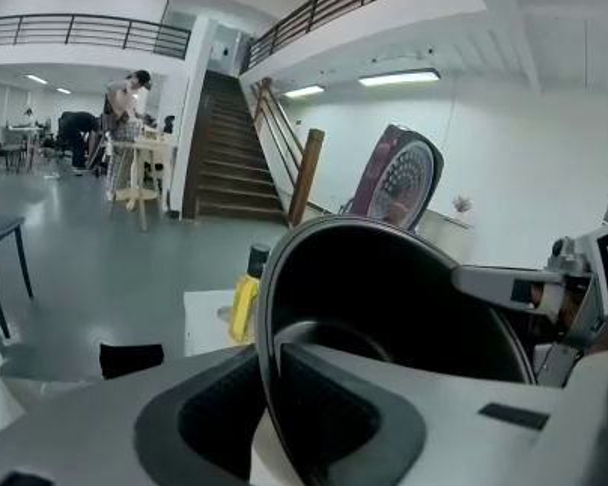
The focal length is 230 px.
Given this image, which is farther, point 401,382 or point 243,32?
point 243,32

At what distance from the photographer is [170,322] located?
0.993 meters

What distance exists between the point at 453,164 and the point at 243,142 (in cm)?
307.8

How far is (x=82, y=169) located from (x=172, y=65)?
3.009 meters

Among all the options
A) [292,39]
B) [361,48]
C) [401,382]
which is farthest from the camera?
[292,39]

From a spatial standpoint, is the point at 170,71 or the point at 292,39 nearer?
the point at 292,39

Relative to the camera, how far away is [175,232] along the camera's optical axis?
6.094 ft

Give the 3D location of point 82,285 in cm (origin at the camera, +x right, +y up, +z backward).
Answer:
(-123.8, -25.7, -92.0)

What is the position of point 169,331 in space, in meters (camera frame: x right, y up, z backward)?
(-0.637, -0.440, -0.942)

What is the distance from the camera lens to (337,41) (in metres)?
2.194

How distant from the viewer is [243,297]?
38.7 centimetres

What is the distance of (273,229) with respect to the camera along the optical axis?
8.665ft

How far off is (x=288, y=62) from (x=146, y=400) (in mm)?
4198

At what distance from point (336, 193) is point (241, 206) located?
73.67 inches

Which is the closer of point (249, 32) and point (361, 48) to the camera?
point (361, 48)

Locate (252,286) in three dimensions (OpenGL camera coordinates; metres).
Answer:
(-0.088, -0.076, -0.380)

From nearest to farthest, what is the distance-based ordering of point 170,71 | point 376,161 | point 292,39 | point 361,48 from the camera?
point 376,161, point 361,48, point 292,39, point 170,71

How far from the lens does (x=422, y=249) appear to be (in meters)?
0.190

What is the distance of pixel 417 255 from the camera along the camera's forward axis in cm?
19.0

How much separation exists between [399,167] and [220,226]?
7.103 feet

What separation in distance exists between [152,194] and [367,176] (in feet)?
6.690

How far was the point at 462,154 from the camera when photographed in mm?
2397

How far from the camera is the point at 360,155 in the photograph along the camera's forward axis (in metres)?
3.561
